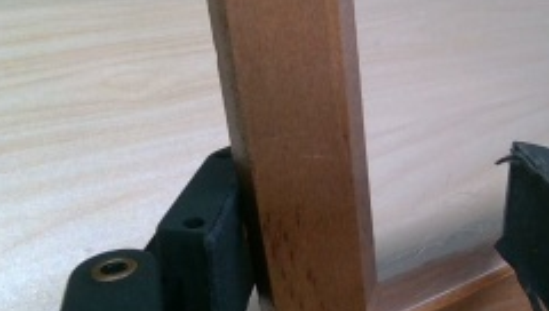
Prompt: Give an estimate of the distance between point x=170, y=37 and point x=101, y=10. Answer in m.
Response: 0.030 metres

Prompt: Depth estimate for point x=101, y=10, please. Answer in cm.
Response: 21.9 centimetres

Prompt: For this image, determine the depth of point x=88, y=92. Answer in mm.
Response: 192 millimetres

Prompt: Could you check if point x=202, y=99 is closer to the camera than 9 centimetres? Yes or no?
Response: no

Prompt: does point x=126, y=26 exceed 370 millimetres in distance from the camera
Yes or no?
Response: no

